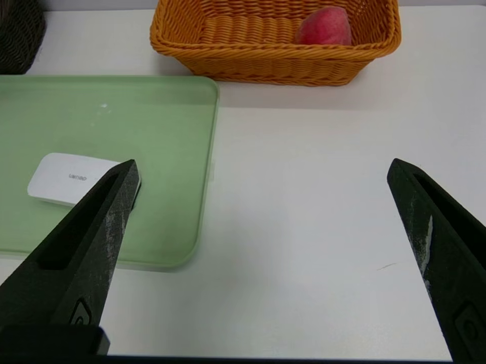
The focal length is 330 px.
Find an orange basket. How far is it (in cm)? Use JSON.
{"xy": [191, 27], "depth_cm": 48.7}
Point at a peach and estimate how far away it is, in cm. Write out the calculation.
Pixel: (324, 29)
Endpoints: (300, 25), (349, 26)
Size in pixels = √((349 - 300)² + (26 - 25)²) = 49 px
Actual size ≈ 5.8 cm
Depth = focal length · actual size / size in pixels = 330 · 5.8 / 49 = 39.1 cm
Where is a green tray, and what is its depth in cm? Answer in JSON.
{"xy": [115, 118], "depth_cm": 45.4}
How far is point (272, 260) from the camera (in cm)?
35.1
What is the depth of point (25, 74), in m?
0.513
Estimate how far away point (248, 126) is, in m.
0.431
